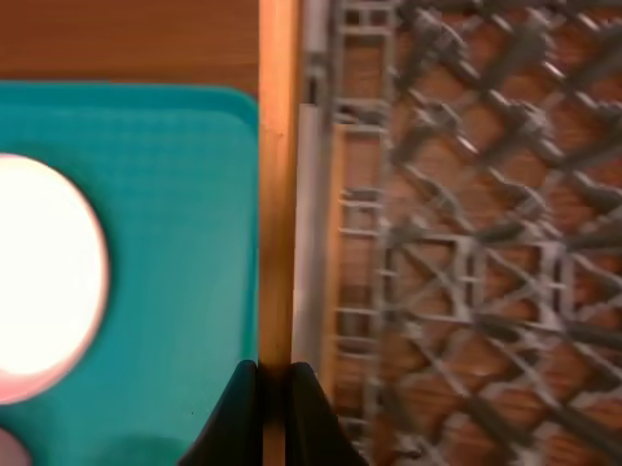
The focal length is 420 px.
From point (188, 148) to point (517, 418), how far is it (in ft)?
0.935

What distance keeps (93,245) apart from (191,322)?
0.292ft

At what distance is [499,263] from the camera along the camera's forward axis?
10.86 inches

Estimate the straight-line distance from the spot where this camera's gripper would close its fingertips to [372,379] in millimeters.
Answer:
204

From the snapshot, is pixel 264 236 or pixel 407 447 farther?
pixel 407 447

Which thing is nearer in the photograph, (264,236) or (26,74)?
(264,236)

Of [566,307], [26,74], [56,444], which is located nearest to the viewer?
[566,307]

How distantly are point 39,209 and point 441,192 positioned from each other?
0.295m

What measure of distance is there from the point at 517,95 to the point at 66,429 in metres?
0.394

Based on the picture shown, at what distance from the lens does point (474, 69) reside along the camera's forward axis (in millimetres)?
285

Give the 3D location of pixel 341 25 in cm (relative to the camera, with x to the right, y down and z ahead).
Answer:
(2.1, -14.4, 29.1)

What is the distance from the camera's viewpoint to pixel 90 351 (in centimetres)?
30.1

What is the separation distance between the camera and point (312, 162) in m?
0.284

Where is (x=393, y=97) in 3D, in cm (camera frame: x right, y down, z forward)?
(5.5, -9.2, 29.0)

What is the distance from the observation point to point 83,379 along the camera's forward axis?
0.300 metres

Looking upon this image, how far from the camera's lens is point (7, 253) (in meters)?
0.307

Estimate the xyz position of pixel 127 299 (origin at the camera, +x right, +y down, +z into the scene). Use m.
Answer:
(-0.136, 0.050, 0.301)

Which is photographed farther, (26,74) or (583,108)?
(26,74)

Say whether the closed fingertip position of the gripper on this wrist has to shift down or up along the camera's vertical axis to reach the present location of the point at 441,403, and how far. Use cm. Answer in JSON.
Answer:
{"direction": "down", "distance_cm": 7.5}

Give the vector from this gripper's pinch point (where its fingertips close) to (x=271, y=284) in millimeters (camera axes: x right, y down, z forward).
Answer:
(1, -24, -10)

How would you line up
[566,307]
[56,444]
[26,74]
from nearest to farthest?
[566,307] < [56,444] < [26,74]

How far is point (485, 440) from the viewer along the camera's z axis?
0.274m

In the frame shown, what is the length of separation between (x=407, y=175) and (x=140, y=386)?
241 mm

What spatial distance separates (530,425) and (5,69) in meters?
0.472

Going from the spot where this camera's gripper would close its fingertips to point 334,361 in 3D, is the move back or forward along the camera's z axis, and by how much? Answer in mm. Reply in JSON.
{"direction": "forward", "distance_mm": 191}

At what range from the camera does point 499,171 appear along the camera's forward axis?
283mm

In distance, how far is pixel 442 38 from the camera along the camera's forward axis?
11.29 inches
